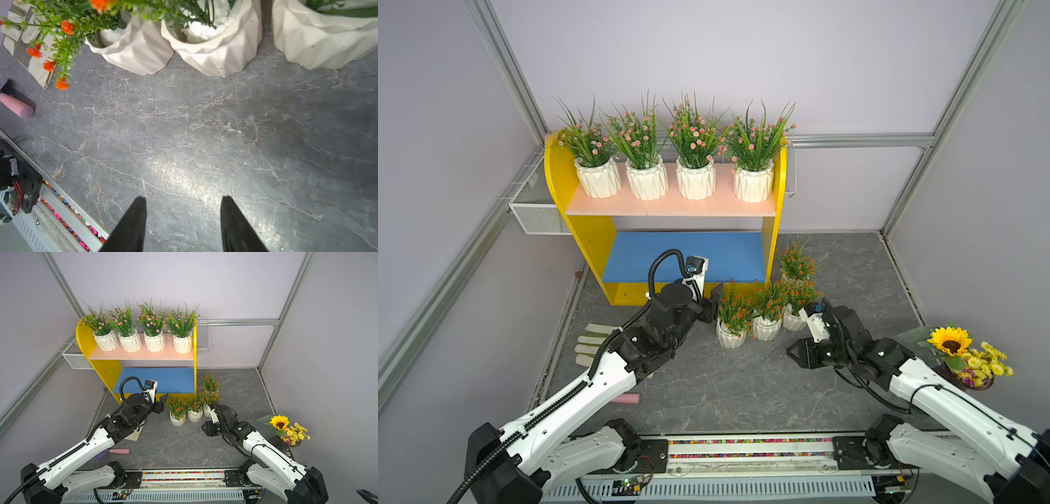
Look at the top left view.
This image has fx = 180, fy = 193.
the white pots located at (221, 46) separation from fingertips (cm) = 11.2
